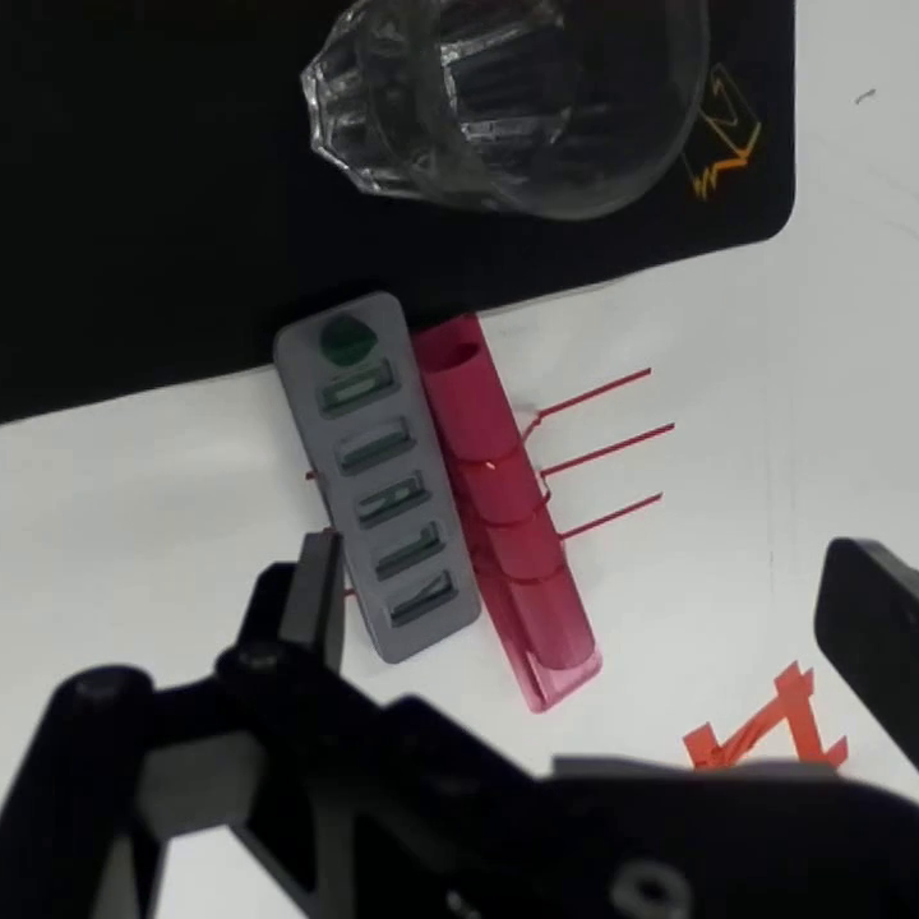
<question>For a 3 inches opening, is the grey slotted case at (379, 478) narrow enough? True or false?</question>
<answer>True.</answer>
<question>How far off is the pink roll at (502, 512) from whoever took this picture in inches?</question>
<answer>13.8</answer>
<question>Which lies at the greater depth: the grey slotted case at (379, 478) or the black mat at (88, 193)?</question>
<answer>grey slotted case</answer>
